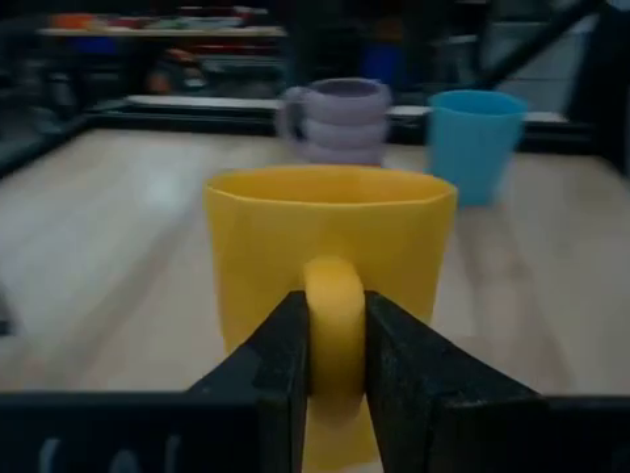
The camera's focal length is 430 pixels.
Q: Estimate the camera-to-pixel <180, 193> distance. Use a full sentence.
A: The depth of pixel <180, 193> is 0.475m.
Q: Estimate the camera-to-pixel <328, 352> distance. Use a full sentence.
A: The depth of pixel <328, 352> is 0.092m.
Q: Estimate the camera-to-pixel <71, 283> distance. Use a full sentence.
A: The depth of pixel <71, 283> is 0.339m.
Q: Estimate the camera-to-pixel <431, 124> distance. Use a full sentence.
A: The depth of pixel <431, 124> is 0.430m.
